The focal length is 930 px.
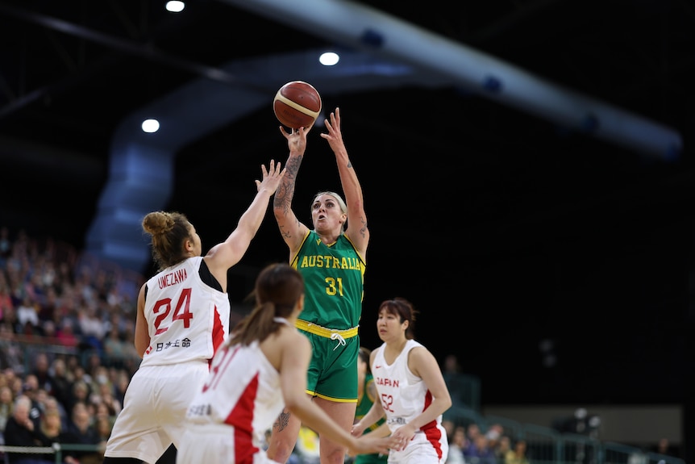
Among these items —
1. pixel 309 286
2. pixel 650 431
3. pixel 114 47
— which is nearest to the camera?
pixel 309 286

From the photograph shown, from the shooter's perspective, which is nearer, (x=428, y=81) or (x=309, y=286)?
(x=309, y=286)

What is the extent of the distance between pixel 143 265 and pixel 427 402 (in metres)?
16.9

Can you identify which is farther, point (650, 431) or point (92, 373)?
point (650, 431)

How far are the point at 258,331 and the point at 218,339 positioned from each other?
1160 millimetres

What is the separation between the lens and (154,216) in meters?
5.63

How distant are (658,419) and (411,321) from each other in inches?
804

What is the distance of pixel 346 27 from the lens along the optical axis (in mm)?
16406

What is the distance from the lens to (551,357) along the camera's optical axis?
92.9 ft

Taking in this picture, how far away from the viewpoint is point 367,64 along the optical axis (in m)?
18.5

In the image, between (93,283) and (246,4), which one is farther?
(93,283)

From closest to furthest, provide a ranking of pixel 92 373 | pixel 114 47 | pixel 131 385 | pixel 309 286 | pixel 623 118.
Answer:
1. pixel 131 385
2. pixel 309 286
3. pixel 92 373
4. pixel 114 47
5. pixel 623 118

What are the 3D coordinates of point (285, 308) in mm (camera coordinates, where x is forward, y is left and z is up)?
(4605, 306, -381)

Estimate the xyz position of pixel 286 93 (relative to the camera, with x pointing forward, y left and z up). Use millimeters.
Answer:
(6789, 446, 1016)

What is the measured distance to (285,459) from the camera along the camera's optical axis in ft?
21.1

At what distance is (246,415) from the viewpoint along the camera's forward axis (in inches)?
175

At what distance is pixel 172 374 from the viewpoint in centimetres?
539

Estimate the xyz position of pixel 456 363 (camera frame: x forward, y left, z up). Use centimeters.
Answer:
(3097, -365, -439)

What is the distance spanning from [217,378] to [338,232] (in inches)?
98.6

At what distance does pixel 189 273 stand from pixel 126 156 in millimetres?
16967

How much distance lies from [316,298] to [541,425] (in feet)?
76.0

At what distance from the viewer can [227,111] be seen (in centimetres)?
2072

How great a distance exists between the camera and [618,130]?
21469 millimetres
